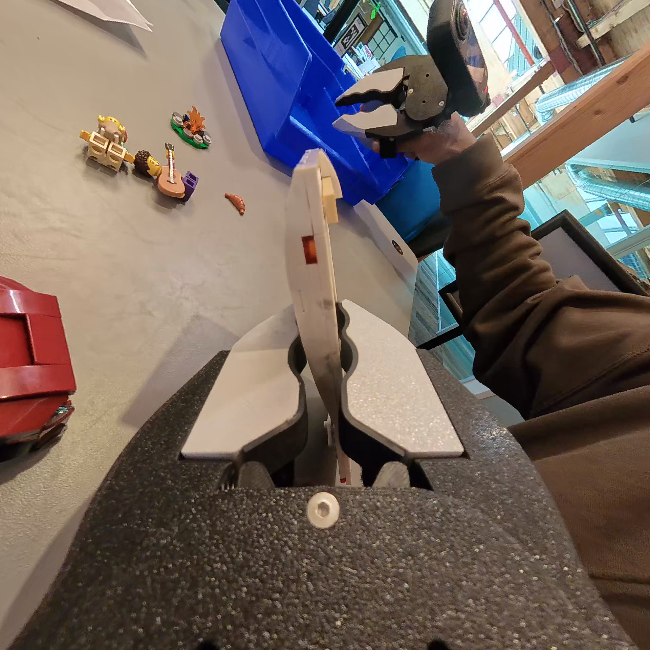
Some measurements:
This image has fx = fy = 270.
Q1. The brown sleeve located at column 510, row 281 or the white brick-built panel located at column 309, row 246, farther from camera?
1: the brown sleeve 2: the white brick-built panel
A1. 1

Q2. The grey worktop located at column 141, row 281 or the small toy guitar located at column 171, row 176, farther from camera?
1: the small toy guitar 2: the grey worktop
A2. 1

Q3. The dark red brick model located at column 31, row 372 or the green campfire plate located at column 191, row 132, farther from camera?
1: the green campfire plate 2: the dark red brick model
A3. 1

Q4. The point at column 538, row 434 or the point at column 556, row 92, farther from camera?
1: the point at column 538, row 434 2: the point at column 556, row 92
A4. 2

Q5. The point at column 173, row 226 or the point at column 61, row 466, farther from camera?
1: the point at column 61, row 466 2: the point at column 173, row 226
A5. 2

Q6. The point at column 325, row 319 or the point at column 644, row 647, farther from camera?
1: the point at column 644, row 647 2: the point at column 325, row 319
A6. 1

Q7. camera to the point at column 230, row 503 distance pls
1: 1.3 cm 2: 2.0 cm 3: 3.2 cm 4: 5.0 cm
A7. 4

Q8. From the grey worktop located at column 141, row 281, how far is the white brick-built panel located at column 309, row 246?
1: 23.0 cm 2: 11.8 cm
A8. 2

